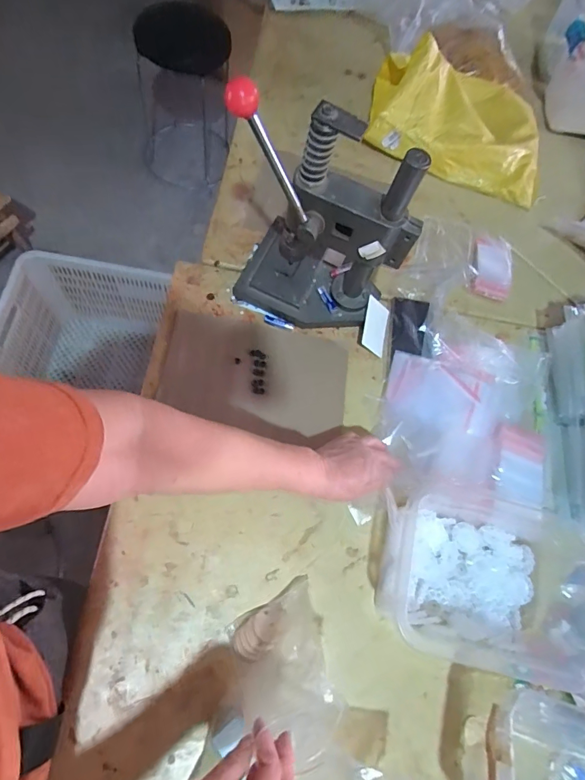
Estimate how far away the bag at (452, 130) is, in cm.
86.1
